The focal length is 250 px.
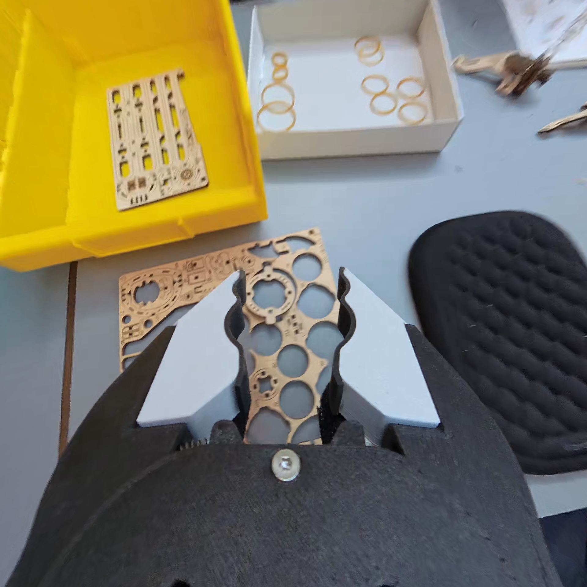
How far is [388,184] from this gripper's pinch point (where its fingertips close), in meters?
0.150

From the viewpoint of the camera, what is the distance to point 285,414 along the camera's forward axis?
0.589 ft

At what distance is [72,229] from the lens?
17.6 cm

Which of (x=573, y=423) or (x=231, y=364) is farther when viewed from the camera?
(x=573, y=423)

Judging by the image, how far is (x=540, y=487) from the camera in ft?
0.530

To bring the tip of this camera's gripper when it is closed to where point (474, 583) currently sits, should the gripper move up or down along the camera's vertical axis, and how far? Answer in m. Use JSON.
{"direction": "down", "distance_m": 0.058}

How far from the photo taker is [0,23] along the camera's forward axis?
8.53 inches

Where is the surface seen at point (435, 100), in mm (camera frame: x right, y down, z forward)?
(141, -192, 245)

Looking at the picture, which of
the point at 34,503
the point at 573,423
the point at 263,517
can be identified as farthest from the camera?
the point at 34,503

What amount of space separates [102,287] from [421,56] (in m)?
0.405

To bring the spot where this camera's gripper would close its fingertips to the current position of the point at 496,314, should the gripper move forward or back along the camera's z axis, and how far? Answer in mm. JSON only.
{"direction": "forward", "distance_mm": 23}

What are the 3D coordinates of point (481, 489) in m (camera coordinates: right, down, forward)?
(0.038, 0.040, 0.050)

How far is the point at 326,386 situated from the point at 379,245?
0.127 m

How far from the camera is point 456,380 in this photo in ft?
0.235

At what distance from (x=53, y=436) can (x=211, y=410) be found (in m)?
0.225

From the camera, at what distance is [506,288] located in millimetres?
181

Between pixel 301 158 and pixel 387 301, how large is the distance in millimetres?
162

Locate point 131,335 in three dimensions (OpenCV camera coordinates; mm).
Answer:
(-134, 34, 204)

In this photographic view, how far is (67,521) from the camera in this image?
46 millimetres

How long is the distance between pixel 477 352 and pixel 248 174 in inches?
9.46

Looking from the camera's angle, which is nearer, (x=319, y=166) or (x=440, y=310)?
(x=440, y=310)

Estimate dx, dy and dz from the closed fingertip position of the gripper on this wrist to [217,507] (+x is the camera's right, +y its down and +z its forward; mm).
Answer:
(-13, 53, -108)

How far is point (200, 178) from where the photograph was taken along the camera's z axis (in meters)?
0.237

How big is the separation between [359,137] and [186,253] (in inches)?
7.35

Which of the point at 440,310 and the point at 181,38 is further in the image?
the point at 181,38

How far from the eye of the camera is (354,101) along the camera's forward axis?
261mm

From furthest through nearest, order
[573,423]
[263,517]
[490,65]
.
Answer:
[490,65] → [573,423] → [263,517]
